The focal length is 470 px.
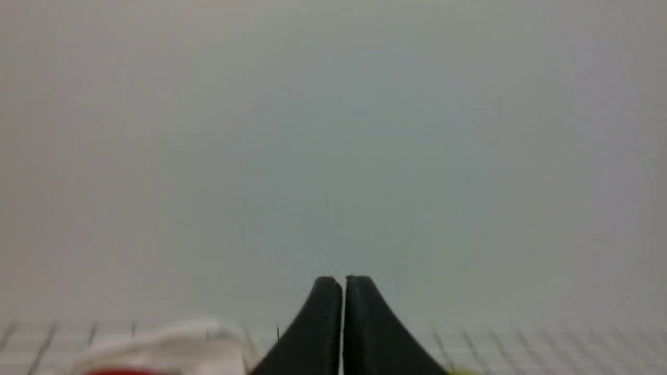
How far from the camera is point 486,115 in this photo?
21.93 inches

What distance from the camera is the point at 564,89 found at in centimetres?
56.0

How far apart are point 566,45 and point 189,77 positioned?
419mm

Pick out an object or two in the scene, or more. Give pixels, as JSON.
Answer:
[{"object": "bag", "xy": [166, 338]}]

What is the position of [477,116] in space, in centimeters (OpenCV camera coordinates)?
(16.6, -9.1, 55.5)

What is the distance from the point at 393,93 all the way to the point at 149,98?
258mm

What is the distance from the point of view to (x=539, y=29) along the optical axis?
0.531 meters

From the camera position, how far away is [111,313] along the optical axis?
0.562 m

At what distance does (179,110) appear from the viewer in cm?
48.8

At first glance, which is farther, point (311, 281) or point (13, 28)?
point (311, 281)

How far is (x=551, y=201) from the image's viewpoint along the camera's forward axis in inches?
24.08

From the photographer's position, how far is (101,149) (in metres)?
0.493

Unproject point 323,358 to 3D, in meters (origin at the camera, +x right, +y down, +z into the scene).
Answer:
(-0.002, 0.028, 0.079)

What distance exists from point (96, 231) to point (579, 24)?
0.590m

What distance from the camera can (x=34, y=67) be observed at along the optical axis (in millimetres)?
460

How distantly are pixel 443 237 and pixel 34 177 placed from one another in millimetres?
473

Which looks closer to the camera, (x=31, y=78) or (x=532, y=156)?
(x=31, y=78)
